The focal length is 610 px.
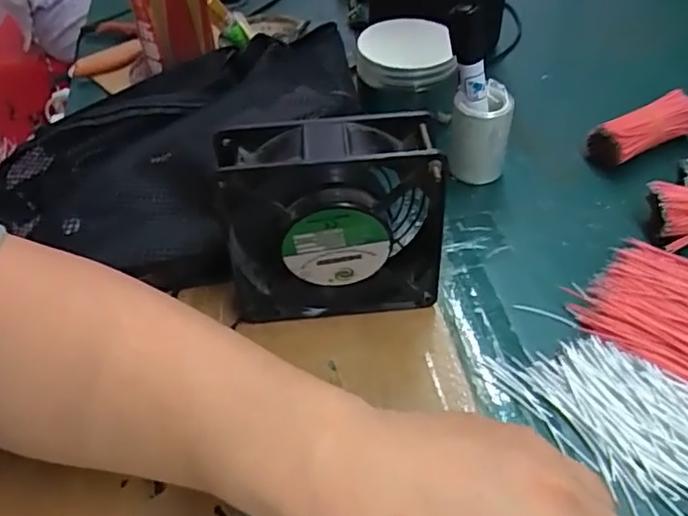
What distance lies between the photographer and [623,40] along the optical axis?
0.94 meters

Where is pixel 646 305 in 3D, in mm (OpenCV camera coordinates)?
(183, 29, 365)

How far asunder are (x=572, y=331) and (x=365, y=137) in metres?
0.17

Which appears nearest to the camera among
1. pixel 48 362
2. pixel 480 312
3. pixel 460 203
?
pixel 48 362

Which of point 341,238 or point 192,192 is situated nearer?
point 341,238

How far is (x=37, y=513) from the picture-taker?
0.31 metres

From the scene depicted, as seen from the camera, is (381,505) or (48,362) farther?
(48,362)

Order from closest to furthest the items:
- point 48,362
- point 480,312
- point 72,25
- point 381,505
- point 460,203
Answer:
point 381,505 < point 48,362 < point 480,312 < point 460,203 < point 72,25

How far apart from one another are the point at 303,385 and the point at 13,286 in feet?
0.46

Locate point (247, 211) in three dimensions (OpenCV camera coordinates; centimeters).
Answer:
(-5.2, -2.5, 32.7)

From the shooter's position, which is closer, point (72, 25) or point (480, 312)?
point (480, 312)

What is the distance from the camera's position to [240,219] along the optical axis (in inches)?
13.23

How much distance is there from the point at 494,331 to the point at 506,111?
15.5 cm

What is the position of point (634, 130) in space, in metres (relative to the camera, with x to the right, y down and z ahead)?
(0.218, -0.096, 0.448)

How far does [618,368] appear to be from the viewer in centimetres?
34.2

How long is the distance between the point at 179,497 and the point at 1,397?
0.10 m

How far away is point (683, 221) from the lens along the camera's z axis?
0.39 meters

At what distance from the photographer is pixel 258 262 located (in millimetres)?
370

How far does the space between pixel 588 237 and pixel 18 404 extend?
35.4 cm

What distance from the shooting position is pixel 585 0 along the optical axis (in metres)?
0.95

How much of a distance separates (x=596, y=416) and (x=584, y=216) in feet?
0.53

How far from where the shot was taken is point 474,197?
456mm

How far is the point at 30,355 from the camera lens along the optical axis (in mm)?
264
